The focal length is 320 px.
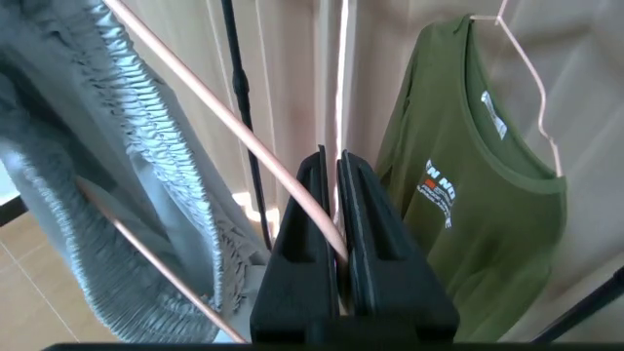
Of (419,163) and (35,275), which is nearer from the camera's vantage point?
(419,163)

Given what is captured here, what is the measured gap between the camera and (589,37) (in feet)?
1.40

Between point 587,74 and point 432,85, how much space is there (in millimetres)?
219

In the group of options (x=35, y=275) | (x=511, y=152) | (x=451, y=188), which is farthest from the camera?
(x=35, y=275)

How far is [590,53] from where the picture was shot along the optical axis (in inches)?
17.19

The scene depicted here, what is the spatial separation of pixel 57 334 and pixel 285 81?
4.005ft

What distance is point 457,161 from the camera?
42.3 centimetres

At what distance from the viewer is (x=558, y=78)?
0.48m

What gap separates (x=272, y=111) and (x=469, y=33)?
551 mm

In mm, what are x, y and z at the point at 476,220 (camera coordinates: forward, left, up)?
(386, -204, -54)

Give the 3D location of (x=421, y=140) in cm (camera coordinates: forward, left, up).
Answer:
(52.2, -18.4, 5.9)

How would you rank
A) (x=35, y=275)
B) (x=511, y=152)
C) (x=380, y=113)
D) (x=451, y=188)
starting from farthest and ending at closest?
1. (x=35, y=275)
2. (x=380, y=113)
3. (x=451, y=188)
4. (x=511, y=152)

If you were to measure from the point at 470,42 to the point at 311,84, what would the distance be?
0.40 meters

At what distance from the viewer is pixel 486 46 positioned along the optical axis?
0.49 metres

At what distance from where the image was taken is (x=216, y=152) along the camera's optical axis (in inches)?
48.80

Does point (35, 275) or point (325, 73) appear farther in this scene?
point (35, 275)

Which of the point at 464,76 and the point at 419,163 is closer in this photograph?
the point at 464,76

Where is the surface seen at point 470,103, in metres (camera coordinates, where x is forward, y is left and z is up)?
(0.387, -0.197, 0.090)

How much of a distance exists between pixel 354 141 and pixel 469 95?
1.306ft

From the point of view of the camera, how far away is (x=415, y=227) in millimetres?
567

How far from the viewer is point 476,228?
0.39 meters

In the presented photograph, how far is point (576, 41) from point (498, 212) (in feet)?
0.96

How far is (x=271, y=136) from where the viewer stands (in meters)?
0.93
